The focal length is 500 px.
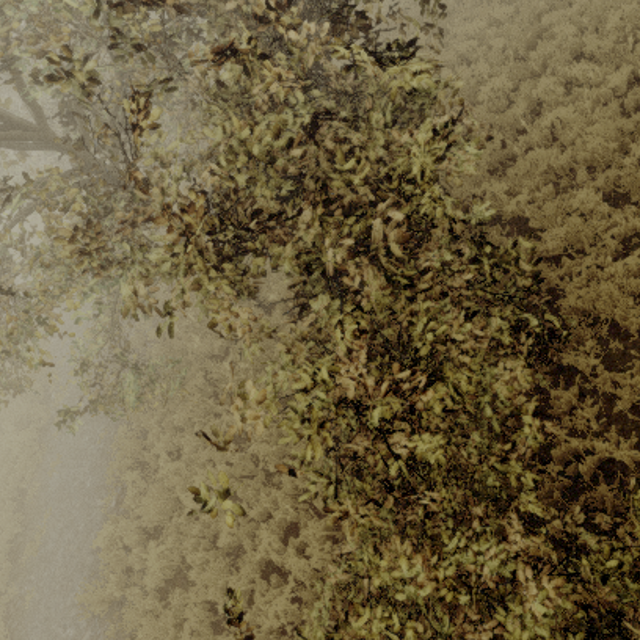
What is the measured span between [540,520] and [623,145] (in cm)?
595

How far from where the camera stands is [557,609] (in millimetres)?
3117

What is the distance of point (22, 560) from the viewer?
1210 centimetres

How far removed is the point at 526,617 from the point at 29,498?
1428cm

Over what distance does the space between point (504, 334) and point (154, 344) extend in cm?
1061

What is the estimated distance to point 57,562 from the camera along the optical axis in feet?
37.3

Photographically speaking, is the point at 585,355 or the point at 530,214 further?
the point at 530,214

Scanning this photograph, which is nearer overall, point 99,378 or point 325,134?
point 325,134

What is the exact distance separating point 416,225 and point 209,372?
7654 mm

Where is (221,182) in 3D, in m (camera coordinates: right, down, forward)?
(-0.85, -1.20, 4.28)

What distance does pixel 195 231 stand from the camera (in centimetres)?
388

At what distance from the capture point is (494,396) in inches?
221

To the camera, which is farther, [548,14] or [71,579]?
[71,579]

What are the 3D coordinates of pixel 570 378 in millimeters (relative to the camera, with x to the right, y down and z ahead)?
(3337, 767, 6833)

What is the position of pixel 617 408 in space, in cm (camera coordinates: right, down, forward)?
(355, 104, 614)

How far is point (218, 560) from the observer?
828 cm

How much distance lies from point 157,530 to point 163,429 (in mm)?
2290

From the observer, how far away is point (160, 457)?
34.5 ft

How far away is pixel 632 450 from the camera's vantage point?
5715mm

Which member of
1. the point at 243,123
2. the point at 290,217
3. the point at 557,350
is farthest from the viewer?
the point at 557,350

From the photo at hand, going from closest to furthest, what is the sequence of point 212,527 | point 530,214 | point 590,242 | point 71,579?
point 590,242
point 530,214
point 212,527
point 71,579

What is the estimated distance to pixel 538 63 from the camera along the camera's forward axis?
9.95 m

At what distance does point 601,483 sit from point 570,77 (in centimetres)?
778
